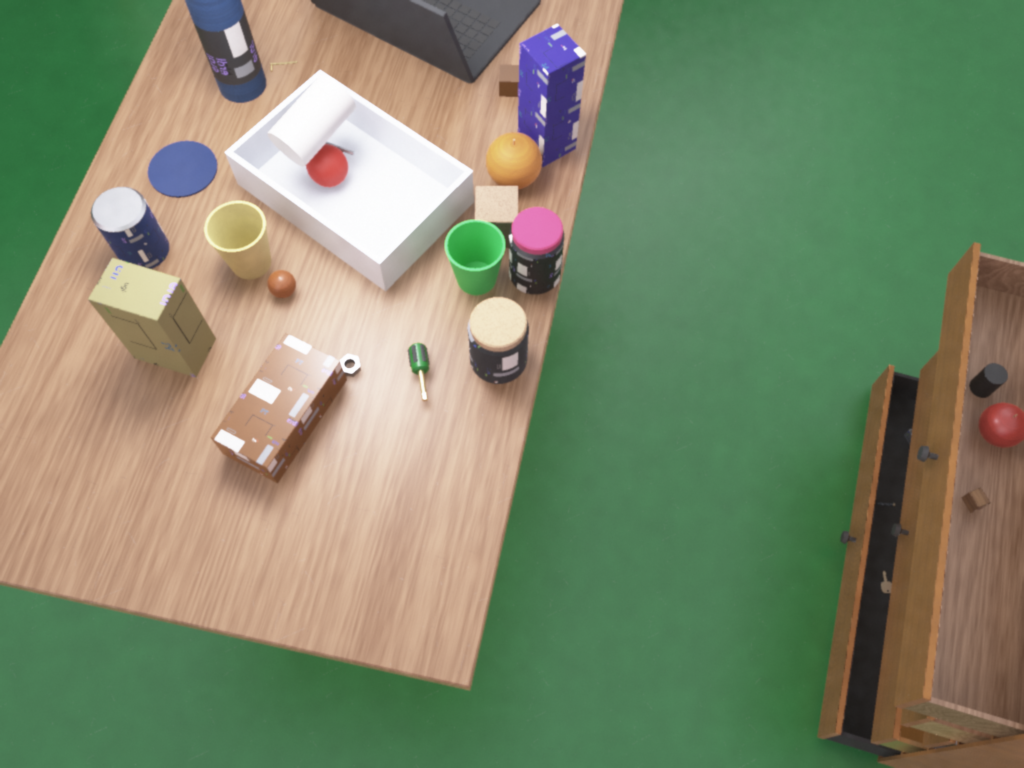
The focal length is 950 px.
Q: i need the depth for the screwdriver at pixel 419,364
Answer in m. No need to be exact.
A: I'd say 1.3 m.
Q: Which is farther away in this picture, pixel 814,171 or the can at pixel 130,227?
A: It's pixel 814,171.
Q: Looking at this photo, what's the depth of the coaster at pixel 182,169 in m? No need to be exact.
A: Approximately 1.4 m.
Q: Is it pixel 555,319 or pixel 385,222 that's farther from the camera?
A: Farther: pixel 555,319
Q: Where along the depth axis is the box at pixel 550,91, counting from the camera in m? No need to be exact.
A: Roughly 1.3 m from the viewpoint.
